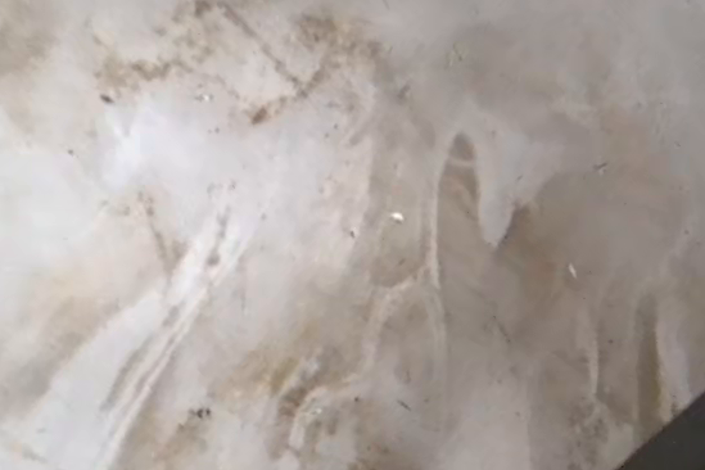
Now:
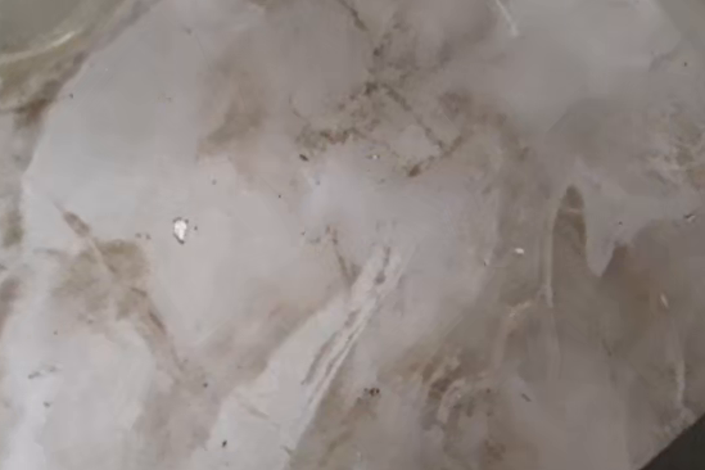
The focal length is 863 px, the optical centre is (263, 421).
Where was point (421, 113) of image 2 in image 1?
[270, 41]
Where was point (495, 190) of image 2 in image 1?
[365, 139]
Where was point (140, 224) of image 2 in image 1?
out of view
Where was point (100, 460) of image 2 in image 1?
out of view
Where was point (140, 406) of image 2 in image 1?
out of view
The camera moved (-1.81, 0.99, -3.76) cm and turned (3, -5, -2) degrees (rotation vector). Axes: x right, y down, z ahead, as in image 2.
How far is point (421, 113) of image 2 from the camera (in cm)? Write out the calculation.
Match in image 1: (270, 41)
Lens distortion: small, but non-square pixels can throw off triangulation
Depth ≈ 18.4 cm
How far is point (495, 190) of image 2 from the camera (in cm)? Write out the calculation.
Match in image 1: (365, 139)
Lens distortion: small, but non-square pixels can throw off triangulation
Depth ≈ 18.6 cm
